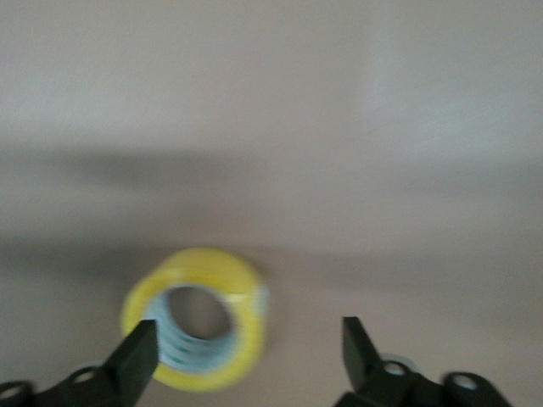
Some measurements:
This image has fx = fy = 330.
The remaining forward travel before the fingers are even with the tape at pixel (195, 365) is 4 inches.
Lining up the fingers on the tape at pixel (195, 365) means moving them 2 inches left and 4 inches down.
